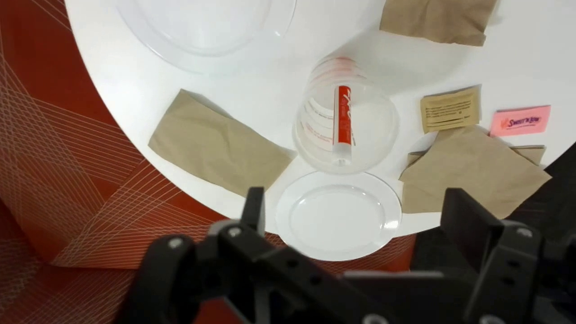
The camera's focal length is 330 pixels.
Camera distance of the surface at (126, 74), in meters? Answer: That's 0.376 m.
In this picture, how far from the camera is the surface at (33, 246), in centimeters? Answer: Maybe 95.9 cm.
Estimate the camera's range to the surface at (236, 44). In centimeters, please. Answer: The surface at (236, 44) sits about 35.0 cm away.
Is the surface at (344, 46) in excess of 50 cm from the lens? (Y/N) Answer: N
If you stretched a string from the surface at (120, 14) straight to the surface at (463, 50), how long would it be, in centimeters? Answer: I get 35.7 cm.
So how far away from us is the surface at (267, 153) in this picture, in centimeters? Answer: Somewhere near 42.3 cm.
